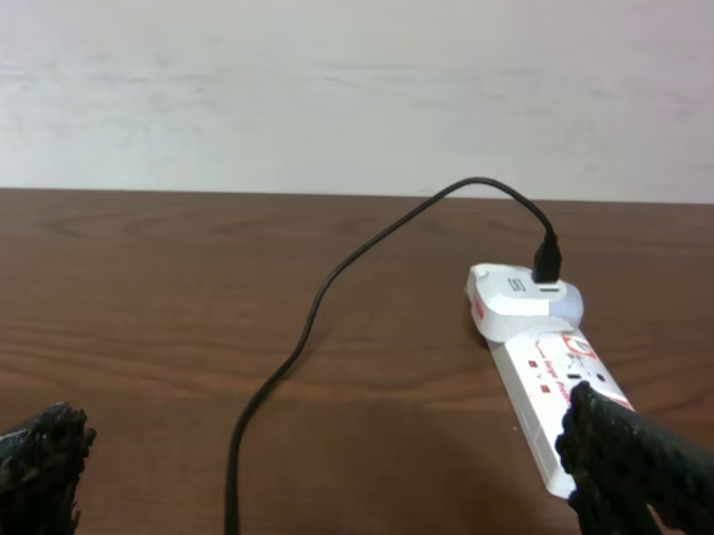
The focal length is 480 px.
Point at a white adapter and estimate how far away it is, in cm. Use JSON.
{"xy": [527, 312], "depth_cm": 32.5}
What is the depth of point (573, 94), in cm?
54.5
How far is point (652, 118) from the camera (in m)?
0.553
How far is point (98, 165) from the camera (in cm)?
61.6
